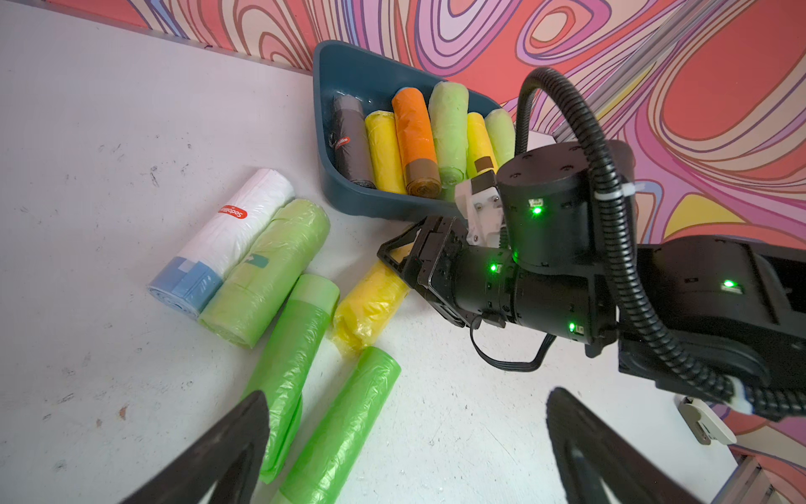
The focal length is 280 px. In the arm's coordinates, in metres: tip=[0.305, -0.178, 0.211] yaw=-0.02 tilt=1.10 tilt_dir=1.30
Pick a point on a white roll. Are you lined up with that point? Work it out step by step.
White roll: at (234, 234)
Spot straight below the gripper: (303, 428)
Gap right in the picture ≈ -0.092 m
Gap up in the picture ≈ 0.136 m
Picture right, in the arm's axes = (cos(yaw), sin(yaw)) = (cos(-0.02), sin(-0.02)) = (1.000, -0.020)
Picture up, in the arm's axes = (-sin(yaw), cos(yaw)) = (0.020, 1.000)
Move = gap right · picture right + gap up · picture up = -0.092 · (1.000, -0.020) + 0.136 · (0.020, 1.000) = (-0.089, 0.138) m
Target = tip + move = (0.305, -0.178) + (-0.089, 0.138) = (0.216, -0.040) m
Distance to move = √((-0.089)² + 0.138²) = 0.164 m
Lined up (within 0.02 m)? 0.164 ≥ 0.02, so no
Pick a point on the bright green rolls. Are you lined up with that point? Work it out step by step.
Bright green rolls: at (344, 419)
Spot straight below the gripper: (303, 428)
Gap right in the picture ≈ 0.025 m
Gap up in the picture ≈ 0.004 m
Picture right, in the arm's axes = (cos(yaw), sin(yaw)) = (cos(-0.02), sin(-0.02)) = (1.000, -0.020)
Picture up, in the arm's axes = (-sin(yaw), cos(yaw)) = (0.020, 1.000)
Move = gap right · picture right + gap up · picture up = 0.025 · (1.000, -0.020) + 0.004 · (0.020, 1.000) = (0.025, 0.004) m
Target = tip + move = (0.305, -0.178) + (0.025, 0.004) = (0.330, -0.174) m
Distance to move = √(0.025² + 0.004²) = 0.025 m
Lined up (within 0.02 m)? 0.025 ≥ 0.02, so no
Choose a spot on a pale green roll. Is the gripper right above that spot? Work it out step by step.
Pale green roll: at (267, 266)
Spot straight below the gripper: (303, 428)
Gap right in the picture ≈ -0.059 m
Gap up in the picture ≈ 0.109 m
Picture right, in the arm's axes = (cos(yaw), sin(yaw)) = (cos(-0.02), sin(-0.02)) = (1.000, -0.020)
Picture up, in the arm's axes = (-sin(yaw), cos(yaw)) = (0.020, 1.000)
Move = gap right · picture right + gap up · picture up = -0.059 · (1.000, -0.020) + 0.109 · (0.020, 1.000) = (-0.057, 0.110) m
Target = tip + move = (0.305, -0.178) + (-0.057, 0.110) = (0.248, -0.068) m
Distance to move = √((-0.057)² + 0.110²) = 0.124 m
Lined up (within 0.02 m)? 0.124 ≥ 0.02, so no
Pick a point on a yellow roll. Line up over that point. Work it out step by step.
Yellow roll: at (370, 304)
Spot straight below the gripper: (303, 428)
Gap right in the picture ≈ 0.035 m
Gap up in the picture ≈ 0.093 m
Picture right, in the arm's axes = (cos(yaw), sin(yaw)) = (cos(-0.02), sin(-0.02)) = (1.000, -0.020)
Picture up, in the arm's axes = (-sin(yaw), cos(yaw)) = (0.020, 1.000)
Move = gap right · picture right + gap up · picture up = 0.035 · (1.000, -0.020) + 0.093 · (0.020, 1.000) = (0.037, 0.092) m
Target = tip + move = (0.305, -0.178) + (0.037, 0.092) = (0.342, -0.086) m
Distance to move = √(0.037² + 0.092²) = 0.099 m
Already lined up (within 0.02 m)? 0.099 ≥ 0.02, so no
